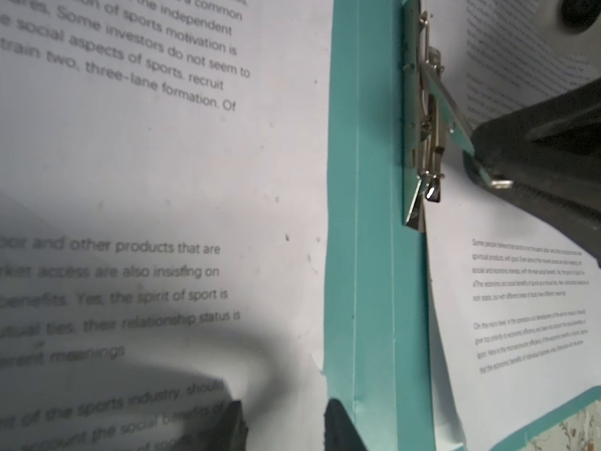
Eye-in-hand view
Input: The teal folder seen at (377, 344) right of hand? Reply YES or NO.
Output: YES
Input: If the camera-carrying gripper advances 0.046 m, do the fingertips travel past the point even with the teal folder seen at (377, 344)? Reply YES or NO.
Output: YES
